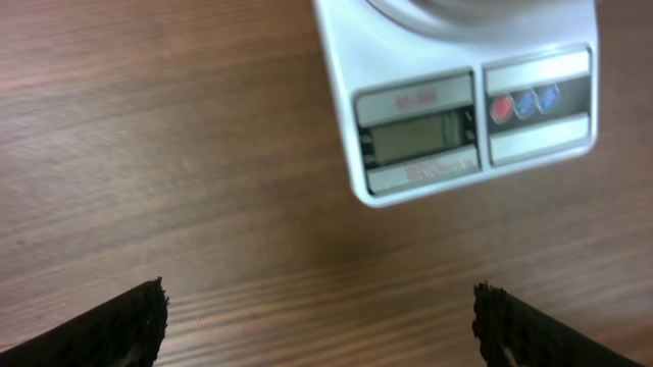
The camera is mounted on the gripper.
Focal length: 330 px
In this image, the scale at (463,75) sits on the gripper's right.
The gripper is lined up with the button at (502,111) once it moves 97mm right and 28mm up.
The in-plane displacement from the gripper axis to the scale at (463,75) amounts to 72mm right and 47mm up.
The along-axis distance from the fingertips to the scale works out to 109mm.
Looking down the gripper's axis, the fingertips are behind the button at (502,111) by 110mm.
